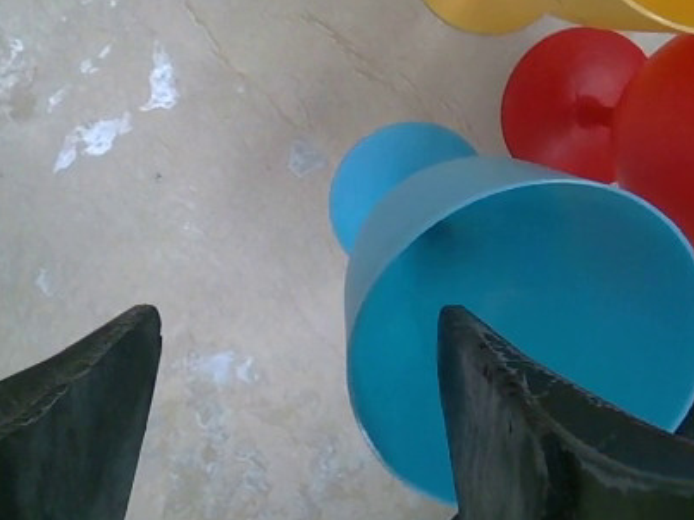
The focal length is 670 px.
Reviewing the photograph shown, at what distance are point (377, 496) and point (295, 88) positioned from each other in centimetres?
21.3

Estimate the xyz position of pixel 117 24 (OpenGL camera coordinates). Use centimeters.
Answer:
(-9.9, 10.1, -27.9)

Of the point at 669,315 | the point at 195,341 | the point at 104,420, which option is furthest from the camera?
the point at 195,341

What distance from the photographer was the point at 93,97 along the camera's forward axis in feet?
0.94

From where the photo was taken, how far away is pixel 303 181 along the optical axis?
1.003ft

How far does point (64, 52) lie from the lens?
281 mm

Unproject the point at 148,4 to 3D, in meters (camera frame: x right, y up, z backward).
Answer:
(-0.085, 0.109, -0.277)

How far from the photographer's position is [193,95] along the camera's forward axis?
290 millimetres

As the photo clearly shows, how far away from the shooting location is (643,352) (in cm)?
17.5

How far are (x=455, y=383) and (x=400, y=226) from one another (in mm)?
44

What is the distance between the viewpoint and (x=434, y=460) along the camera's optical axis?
0.17m

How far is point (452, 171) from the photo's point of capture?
0.581 feet

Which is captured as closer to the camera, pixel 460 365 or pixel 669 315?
pixel 460 365

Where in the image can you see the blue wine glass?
(534, 309)

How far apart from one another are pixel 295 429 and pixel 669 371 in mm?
212

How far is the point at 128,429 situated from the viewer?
12.6 cm

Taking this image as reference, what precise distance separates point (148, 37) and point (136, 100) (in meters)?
0.03

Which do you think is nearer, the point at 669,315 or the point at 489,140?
the point at 669,315

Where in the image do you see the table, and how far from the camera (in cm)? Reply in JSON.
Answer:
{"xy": [35, 50], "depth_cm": 27.9}
